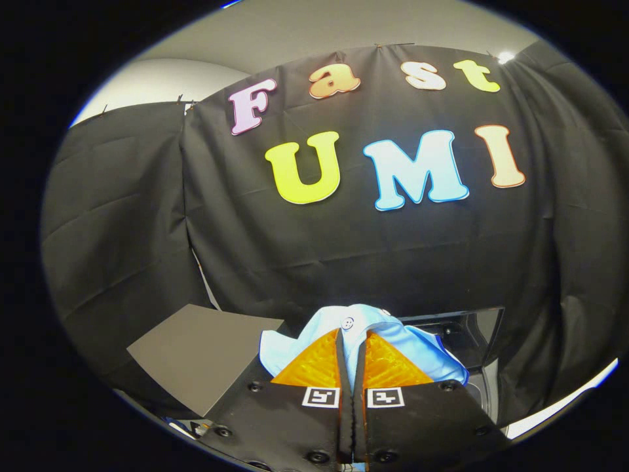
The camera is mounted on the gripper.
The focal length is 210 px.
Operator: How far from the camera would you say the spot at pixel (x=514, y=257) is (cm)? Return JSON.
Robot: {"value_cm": 59.4}
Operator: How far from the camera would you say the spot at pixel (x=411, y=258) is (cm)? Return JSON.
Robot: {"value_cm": 77.7}
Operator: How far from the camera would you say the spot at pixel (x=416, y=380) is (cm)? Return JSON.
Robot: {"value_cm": 6.4}
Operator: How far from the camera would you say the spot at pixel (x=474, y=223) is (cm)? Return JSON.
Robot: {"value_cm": 64.8}
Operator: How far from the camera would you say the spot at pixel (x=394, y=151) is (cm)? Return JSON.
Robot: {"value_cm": 71.3}
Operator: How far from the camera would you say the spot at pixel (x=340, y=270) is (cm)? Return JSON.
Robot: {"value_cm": 89.7}
